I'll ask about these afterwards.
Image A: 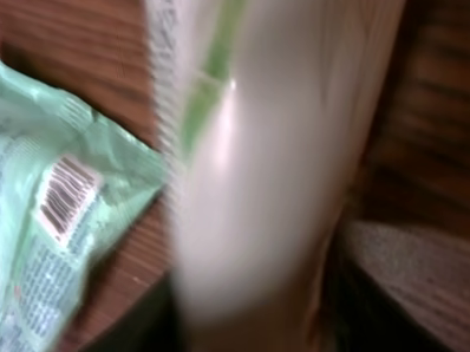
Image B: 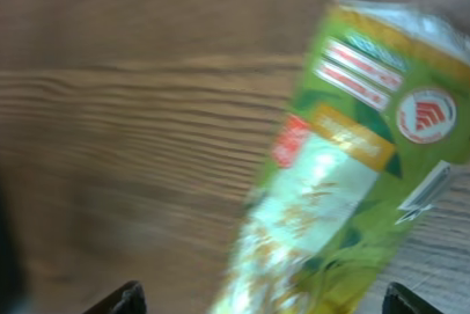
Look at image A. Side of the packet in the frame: left.
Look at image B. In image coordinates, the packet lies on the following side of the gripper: right.
